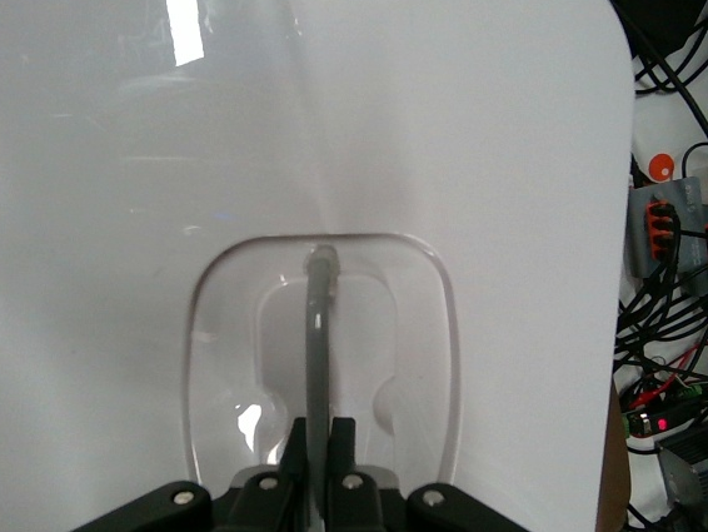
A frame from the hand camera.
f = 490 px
Query: What is the true 3D distance from the spot at pixel 101,288 to the spot at pixel 448,401?
Result: Measured point to point, the spot at pixel 101,288 and the spot at pixel 448,401 are 5.3in apart.
Query: What distance is the spot at pixel 659,108 from the camera at?
Result: Measured from the camera, the spot at pixel 659,108 is 19.8in away.
Query: Quick one: the spot at pixel 632,48 or the spot at pixel 448,401, which is farther out from the camera?
Result: Of the spot at pixel 448,401 and the spot at pixel 632,48, the one with the larger depth is the spot at pixel 632,48.
